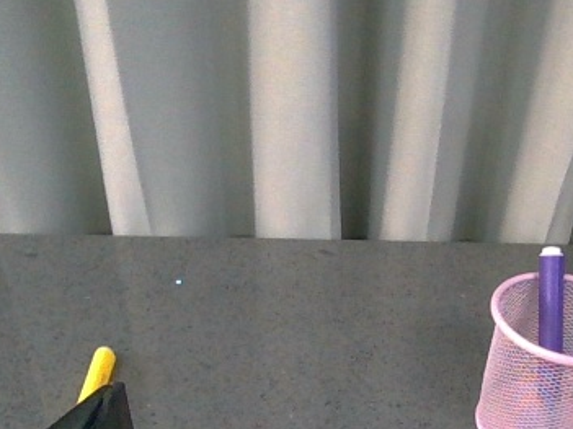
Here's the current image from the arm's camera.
From the fingertips, how far forward (along the gripper axis) is the yellow marker, in cm? Number only.
29.2

From the fingertips, how far forward (along the gripper axis) is the purple pen, in cm? Number only.
27.8

Do I correct left or right to get aligned with the yellow marker?
left

In this wrist-cam shot, is the purple pen on the left or the right side of the fingers?
right

